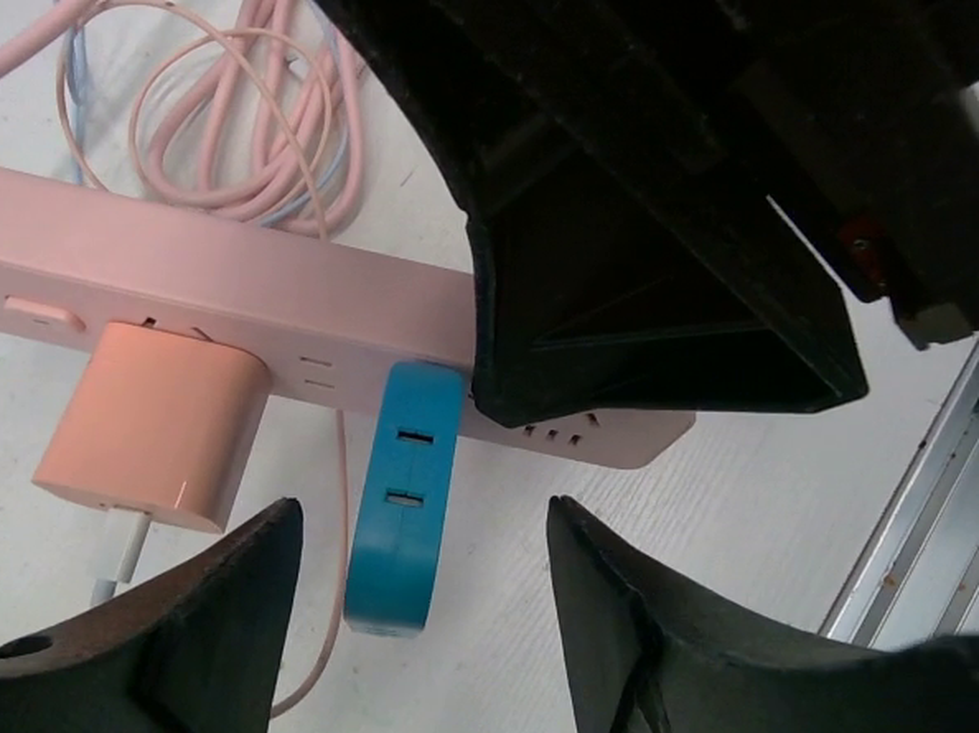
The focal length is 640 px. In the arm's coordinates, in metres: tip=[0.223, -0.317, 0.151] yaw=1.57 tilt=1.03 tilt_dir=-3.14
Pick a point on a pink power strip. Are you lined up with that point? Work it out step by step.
Pink power strip: pixel (32, 256)
Going straight down, the gripper lands at: (426, 506)
Error right in the image ≈ -0.091 m
Error up in the image ≈ 0.057 m
Image right, in the arm's axes = (cos(yaw), sin(yaw)) = (cos(1.57), sin(1.57)) = (0.001, 1.000)
Image up, in the arm's axes = (-sin(yaw), cos(yaw)) = (-1.000, 0.001)
Move = error right × image right + error up × image up = -0.091 × (0.001, 1.000) + 0.057 × (-1.000, 0.001) = (-0.057, -0.091) m
Target = tip + move = (0.223, -0.317) + (-0.057, -0.091) = (0.166, -0.408) m
Length of the move = √((-0.057)² + (-0.091)²) = 0.107 m
Lined up (within 0.02 m)? 0.107 ≥ 0.02, so no
